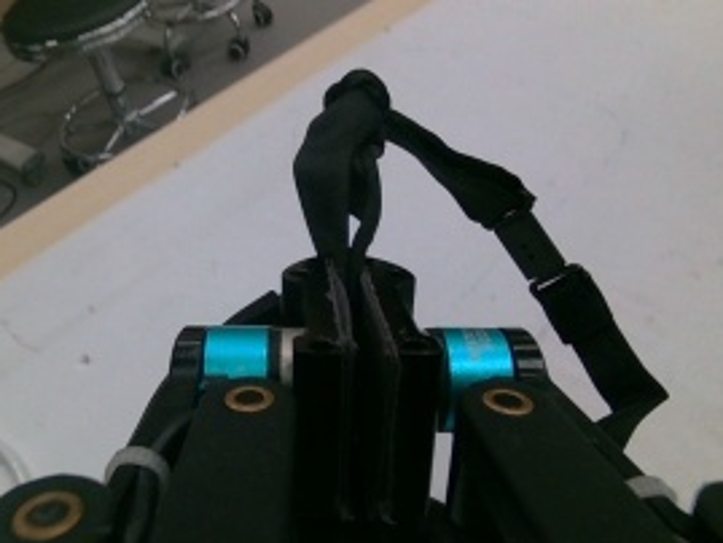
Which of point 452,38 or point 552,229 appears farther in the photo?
point 452,38

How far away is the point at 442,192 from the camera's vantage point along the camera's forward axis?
0.34 meters

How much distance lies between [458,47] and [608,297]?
0.24 metres

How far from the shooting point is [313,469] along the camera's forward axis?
0.264 feet

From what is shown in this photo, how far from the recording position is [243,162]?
37.4 centimetres

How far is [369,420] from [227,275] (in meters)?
0.24

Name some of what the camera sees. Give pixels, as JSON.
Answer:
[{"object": "black strap", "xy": [466, 211]}]

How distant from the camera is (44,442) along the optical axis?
0.832ft

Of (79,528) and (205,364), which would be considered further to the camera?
(205,364)

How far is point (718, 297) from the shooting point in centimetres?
28.4

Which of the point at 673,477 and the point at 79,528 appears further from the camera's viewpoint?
the point at 673,477

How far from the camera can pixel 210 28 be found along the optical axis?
1856 mm

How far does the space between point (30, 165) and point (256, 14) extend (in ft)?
2.80

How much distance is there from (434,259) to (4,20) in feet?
3.90

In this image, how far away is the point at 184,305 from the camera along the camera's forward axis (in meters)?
0.30

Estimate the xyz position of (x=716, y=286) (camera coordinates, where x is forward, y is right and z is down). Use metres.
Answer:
(0.288, 0.160, 0.007)

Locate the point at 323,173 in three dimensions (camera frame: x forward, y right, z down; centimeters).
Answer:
(9.2, -0.6, -1.5)

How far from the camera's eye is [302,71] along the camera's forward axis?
472 mm
